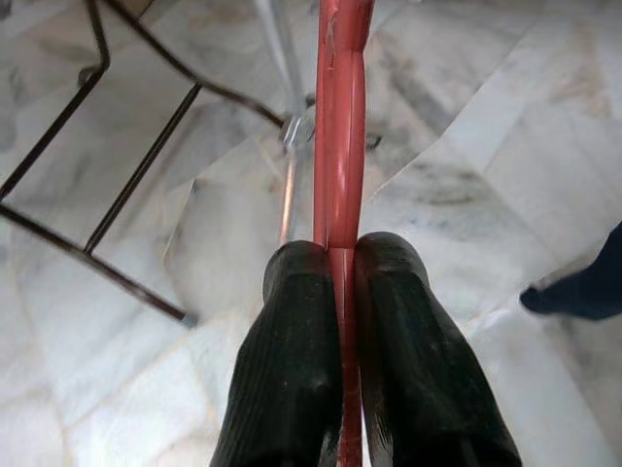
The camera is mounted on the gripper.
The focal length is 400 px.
For the log: distance between point <539, 412> and the floor near <466, 175>?
roughly 44.3 centimeters

Can you measure point <47, 203> to point <99, 428>?
roughly 51.2 centimeters

Tell me how far into the scene point <539, 412> sits, measured from the camera.
roughly 61.3 centimeters

